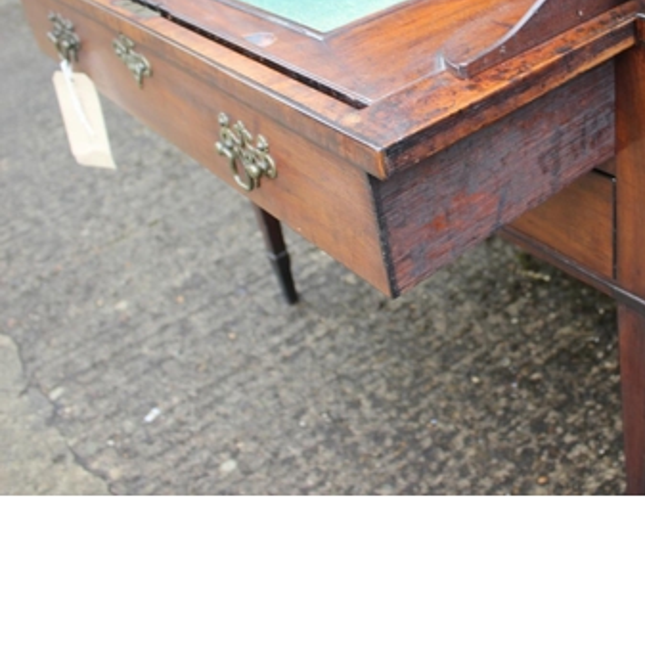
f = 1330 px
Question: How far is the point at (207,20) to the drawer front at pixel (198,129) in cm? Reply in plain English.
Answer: Straight-line distance, the point at (207,20) to the drawer front at pixel (198,129): 13 centimetres.

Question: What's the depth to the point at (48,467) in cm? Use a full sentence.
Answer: Relative to the camera, the point at (48,467) sits at a depth of 196 centimetres.

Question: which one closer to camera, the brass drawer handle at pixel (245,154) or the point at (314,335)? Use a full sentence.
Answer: The brass drawer handle at pixel (245,154) and the point at (314,335) differ in depth, and the closer of them is the brass drawer handle at pixel (245,154).

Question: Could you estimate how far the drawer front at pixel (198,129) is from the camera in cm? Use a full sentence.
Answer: The distance between the lens and the drawer front at pixel (198,129) is 144 centimetres.

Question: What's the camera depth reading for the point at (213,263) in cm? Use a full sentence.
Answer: The distance between the lens and the point at (213,263) is 242 centimetres.

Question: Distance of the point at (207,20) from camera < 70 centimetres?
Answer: Nope

